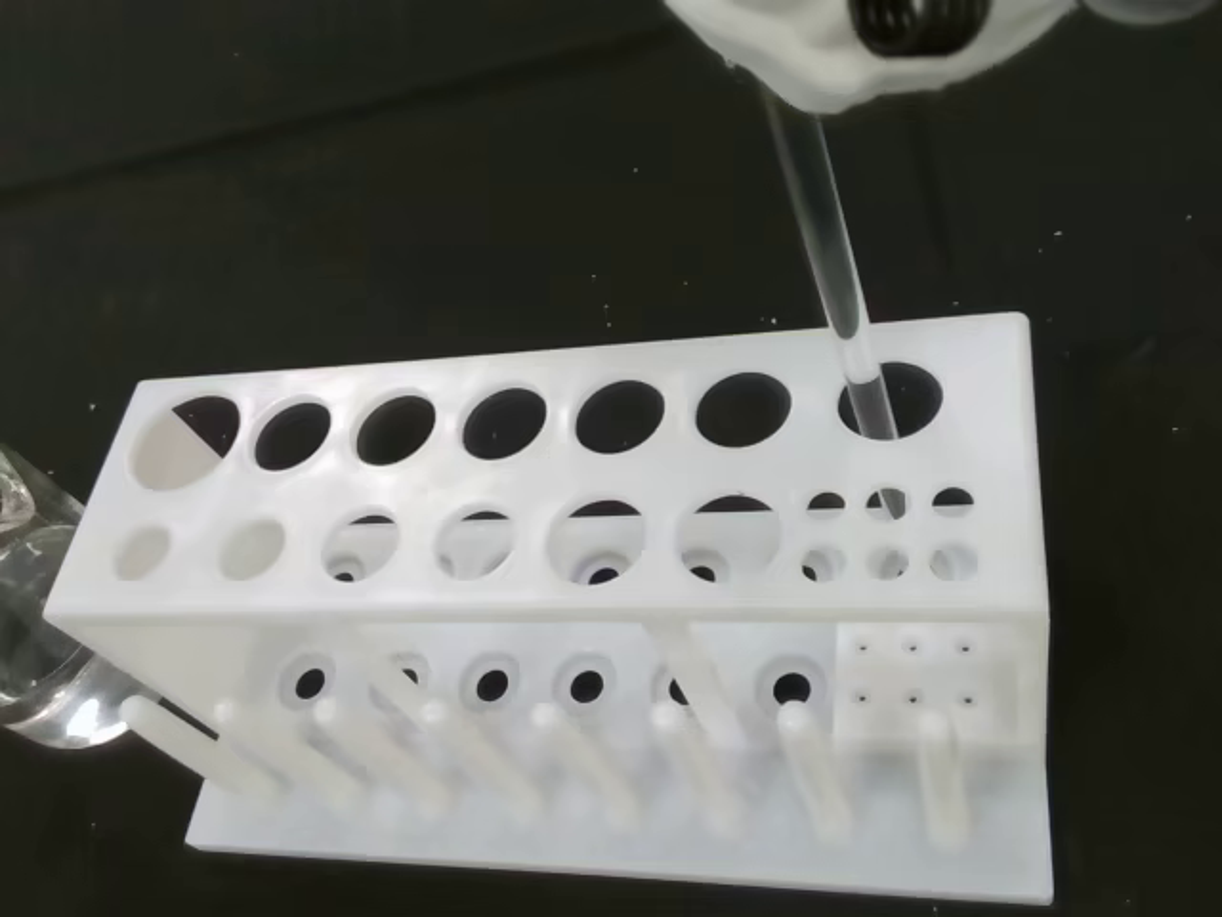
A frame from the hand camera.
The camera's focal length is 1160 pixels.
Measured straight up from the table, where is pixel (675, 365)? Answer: 0.091 meters
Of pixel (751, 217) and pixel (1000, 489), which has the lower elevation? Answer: pixel (751, 217)
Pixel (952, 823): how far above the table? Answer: 0.016 meters
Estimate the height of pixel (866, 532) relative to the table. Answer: 0.091 meters
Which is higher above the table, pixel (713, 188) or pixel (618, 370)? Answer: pixel (618, 370)
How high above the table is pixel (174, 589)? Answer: 0.092 meters
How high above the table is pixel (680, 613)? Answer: 0.092 meters
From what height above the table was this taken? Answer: 0.302 meters
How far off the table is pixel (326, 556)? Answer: 0.091 meters
